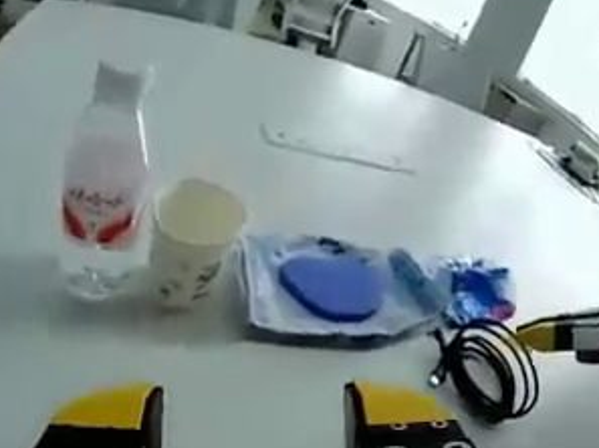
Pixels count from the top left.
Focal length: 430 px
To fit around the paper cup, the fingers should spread 5.2cm.
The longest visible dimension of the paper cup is 9.8cm.
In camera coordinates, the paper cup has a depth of 31.6cm.
